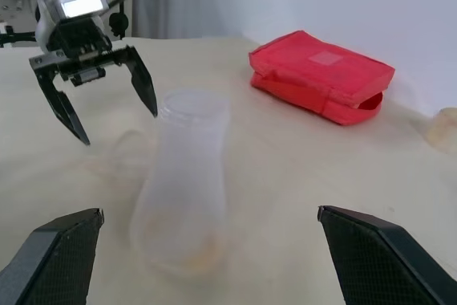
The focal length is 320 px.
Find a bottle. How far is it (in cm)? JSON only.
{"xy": [188, 136], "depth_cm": 21.9}
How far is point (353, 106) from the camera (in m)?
0.535
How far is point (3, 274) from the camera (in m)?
0.062
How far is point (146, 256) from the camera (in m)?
0.279
